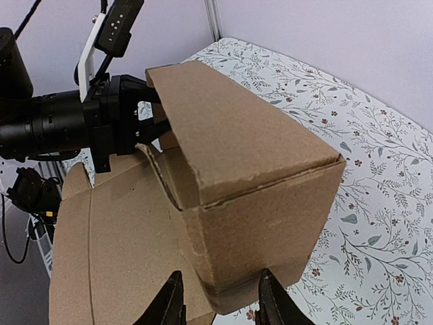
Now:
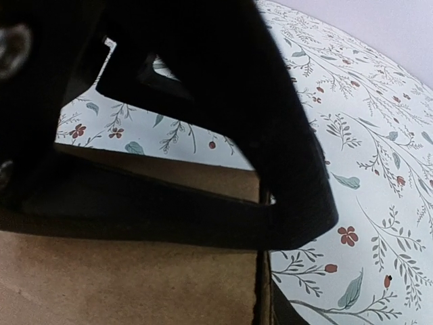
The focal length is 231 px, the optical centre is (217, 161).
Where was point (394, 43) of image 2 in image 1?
[328, 61]
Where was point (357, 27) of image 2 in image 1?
[298, 52]
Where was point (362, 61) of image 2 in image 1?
[302, 91]
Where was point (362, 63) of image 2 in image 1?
[301, 95]
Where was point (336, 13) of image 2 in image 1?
[281, 43]
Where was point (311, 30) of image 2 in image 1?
[263, 71]
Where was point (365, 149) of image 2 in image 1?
hidden
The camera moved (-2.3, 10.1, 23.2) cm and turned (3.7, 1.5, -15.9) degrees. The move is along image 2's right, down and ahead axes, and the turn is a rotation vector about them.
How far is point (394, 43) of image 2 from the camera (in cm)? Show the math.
In image 1: (328, 61)
Lens distortion: too large to triangulate
Depth by eye ≈ 34.7 cm
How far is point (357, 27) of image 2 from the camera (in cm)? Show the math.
In image 1: (298, 52)
Lens distortion: too large to triangulate
Depth by eye ≈ 40.7 cm
